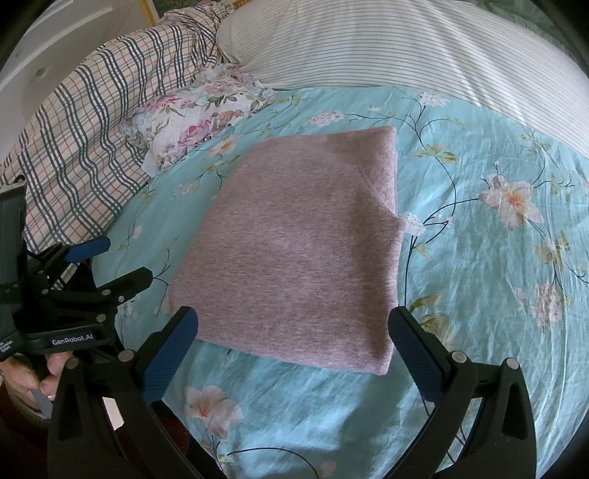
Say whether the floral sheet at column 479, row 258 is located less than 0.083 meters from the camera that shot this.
Nope.
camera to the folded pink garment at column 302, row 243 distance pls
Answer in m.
0.212 meters.
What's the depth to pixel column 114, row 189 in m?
0.456 meters.
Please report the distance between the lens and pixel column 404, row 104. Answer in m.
0.381 meters.
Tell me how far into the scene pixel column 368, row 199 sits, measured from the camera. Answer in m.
0.200 meters.
